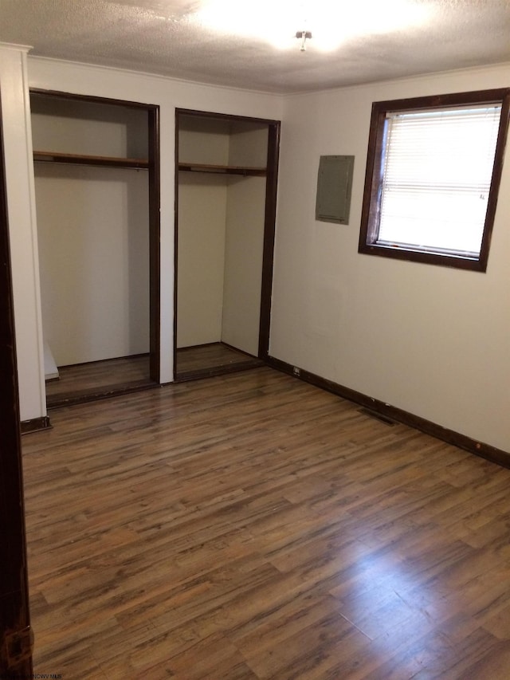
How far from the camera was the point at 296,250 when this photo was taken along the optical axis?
5.00m

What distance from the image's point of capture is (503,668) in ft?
6.84

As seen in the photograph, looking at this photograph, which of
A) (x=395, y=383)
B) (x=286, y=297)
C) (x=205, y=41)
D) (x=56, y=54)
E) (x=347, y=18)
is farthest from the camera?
(x=286, y=297)

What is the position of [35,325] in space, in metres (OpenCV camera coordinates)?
(-1.49, -0.10, 3.73)

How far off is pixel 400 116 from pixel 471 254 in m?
1.17

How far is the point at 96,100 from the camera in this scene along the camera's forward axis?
3975 millimetres

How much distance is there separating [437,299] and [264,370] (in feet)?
6.54

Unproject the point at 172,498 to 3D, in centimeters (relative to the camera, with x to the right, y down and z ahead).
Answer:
(-47, 90, 312)

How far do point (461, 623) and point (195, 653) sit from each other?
3.64 ft

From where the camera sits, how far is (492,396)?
12.1 feet

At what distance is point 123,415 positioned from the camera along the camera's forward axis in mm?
4195

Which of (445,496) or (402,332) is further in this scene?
(402,332)

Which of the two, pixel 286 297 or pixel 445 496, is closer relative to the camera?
pixel 445 496

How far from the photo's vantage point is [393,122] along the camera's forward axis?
410cm

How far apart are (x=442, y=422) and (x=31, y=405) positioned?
9.61 ft

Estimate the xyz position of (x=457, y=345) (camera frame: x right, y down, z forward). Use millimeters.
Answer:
(1412, 39, 3830)

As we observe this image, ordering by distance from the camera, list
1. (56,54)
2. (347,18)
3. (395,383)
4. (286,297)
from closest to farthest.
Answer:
(347,18)
(56,54)
(395,383)
(286,297)

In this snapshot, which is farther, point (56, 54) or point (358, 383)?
point (358, 383)

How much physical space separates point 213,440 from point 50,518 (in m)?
1.27

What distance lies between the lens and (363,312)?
4.46 m

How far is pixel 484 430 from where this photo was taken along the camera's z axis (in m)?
3.74

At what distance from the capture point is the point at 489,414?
3699 millimetres

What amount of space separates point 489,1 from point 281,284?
320cm
